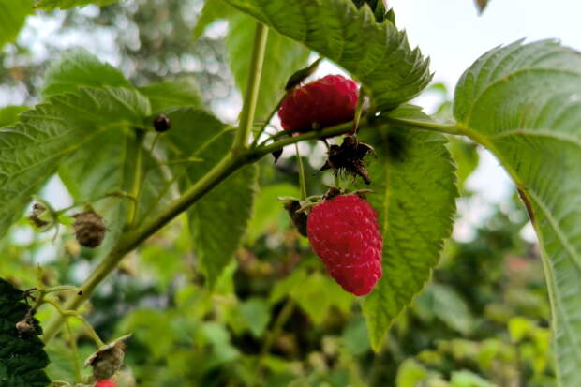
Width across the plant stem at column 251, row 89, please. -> 0.3 cm.
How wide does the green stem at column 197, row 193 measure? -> 0.3 cm.
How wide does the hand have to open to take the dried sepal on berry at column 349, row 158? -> 1.1 cm.
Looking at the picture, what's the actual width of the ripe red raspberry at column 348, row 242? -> 1.6 cm.
